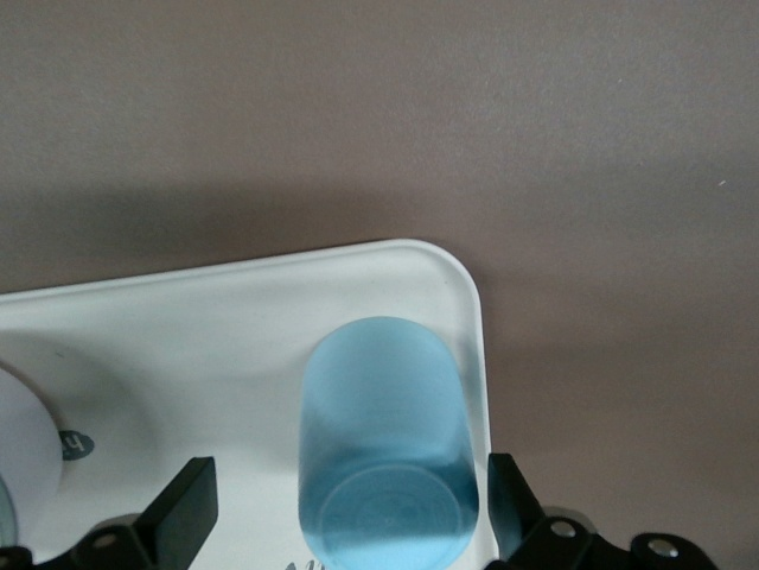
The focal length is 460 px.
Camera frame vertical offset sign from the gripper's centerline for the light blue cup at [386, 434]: up
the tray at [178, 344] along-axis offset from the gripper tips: 46 mm
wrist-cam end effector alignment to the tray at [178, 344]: left 83 mm, up 34 mm
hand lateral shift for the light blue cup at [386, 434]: right 11 mm
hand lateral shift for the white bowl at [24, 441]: left 136 mm
